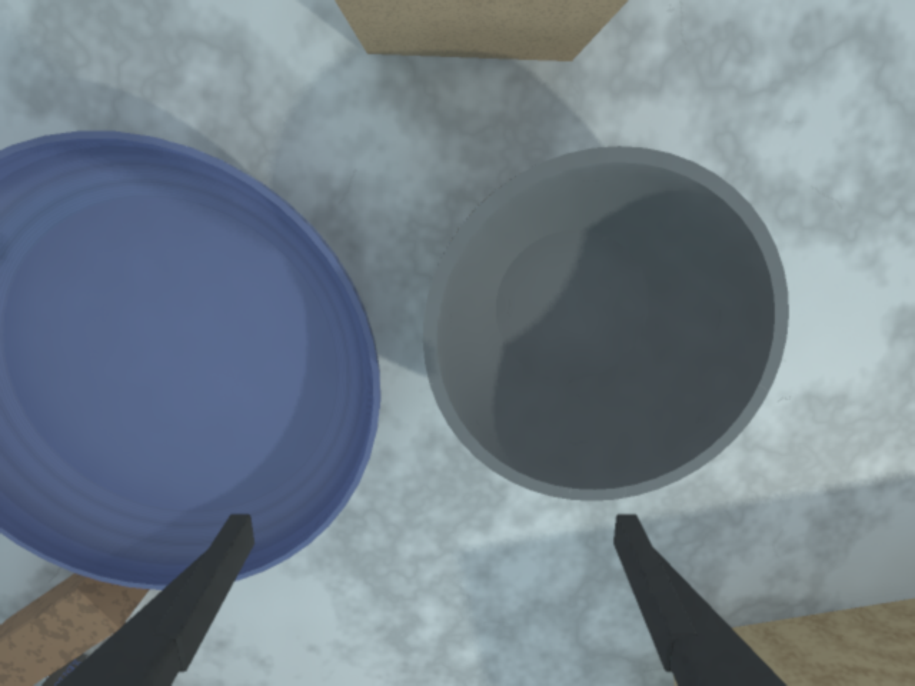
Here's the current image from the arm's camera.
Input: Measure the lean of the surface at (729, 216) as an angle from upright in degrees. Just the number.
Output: 4
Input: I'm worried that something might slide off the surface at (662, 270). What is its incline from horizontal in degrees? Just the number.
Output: 43
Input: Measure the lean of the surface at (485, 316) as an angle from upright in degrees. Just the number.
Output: 47
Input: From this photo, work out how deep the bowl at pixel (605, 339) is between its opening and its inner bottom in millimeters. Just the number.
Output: 41
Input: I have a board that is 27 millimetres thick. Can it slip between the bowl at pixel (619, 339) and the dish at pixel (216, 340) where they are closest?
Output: No
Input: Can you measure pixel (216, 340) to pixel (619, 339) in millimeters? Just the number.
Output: 139
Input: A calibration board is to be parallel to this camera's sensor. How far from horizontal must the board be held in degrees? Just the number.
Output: 16
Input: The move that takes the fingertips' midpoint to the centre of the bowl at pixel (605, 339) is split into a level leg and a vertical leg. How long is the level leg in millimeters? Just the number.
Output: 55
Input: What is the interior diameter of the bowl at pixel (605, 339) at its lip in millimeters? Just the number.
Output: 90
